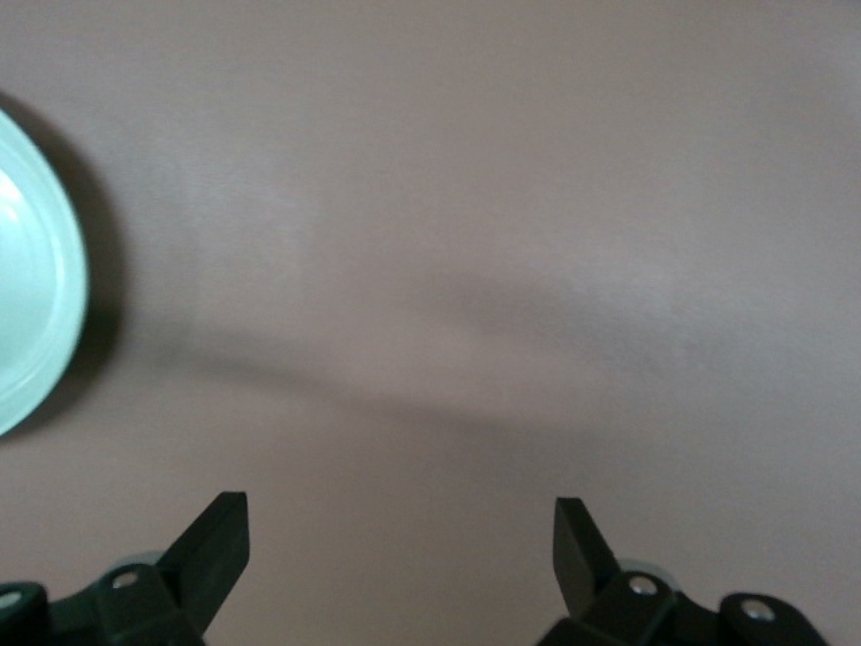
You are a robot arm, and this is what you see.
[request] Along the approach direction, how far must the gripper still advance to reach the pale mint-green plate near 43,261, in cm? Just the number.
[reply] 11.2
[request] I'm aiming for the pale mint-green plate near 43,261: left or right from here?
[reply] left
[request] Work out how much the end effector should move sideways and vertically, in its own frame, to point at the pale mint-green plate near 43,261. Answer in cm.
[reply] left by 19.3, up by 8.8
